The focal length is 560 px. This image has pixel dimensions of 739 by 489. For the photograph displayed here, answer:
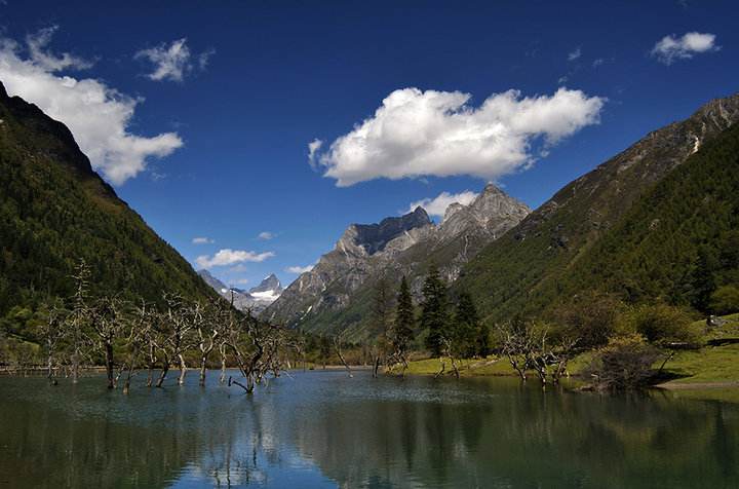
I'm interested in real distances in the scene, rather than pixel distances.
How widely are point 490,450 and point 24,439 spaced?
29985 millimetres

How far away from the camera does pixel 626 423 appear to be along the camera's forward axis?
45.9 metres

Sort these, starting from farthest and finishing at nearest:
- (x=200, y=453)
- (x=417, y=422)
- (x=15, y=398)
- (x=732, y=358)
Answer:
(x=732, y=358)
(x=15, y=398)
(x=417, y=422)
(x=200, y=453)

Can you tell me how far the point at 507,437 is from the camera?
1601 inches

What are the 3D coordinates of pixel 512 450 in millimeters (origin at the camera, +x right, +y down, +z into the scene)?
(9027, 12974, 35469)

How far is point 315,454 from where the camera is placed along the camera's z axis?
34125 mm

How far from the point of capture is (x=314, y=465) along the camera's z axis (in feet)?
101

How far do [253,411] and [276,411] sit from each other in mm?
2382

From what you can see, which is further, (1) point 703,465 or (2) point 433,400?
(2) point 433,400

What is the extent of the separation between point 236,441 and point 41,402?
3533cm

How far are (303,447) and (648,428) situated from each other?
26260mm

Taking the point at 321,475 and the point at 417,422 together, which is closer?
the point at 321,475

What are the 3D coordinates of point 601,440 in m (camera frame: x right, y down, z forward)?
(16.03, 13.48, 38.78)

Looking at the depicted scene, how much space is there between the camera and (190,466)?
30.0 metres

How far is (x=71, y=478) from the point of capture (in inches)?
1037

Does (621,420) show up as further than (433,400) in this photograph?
No

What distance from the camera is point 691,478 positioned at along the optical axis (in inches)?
1083

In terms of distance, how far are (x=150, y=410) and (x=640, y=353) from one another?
2464 inches

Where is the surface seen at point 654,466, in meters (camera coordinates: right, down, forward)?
(15.31, 11.95, 30.25)

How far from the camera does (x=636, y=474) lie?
2867cm

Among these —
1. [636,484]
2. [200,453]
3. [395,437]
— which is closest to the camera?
[636,484]

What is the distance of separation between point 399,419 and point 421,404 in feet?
44.6

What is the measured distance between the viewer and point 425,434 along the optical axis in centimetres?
4238
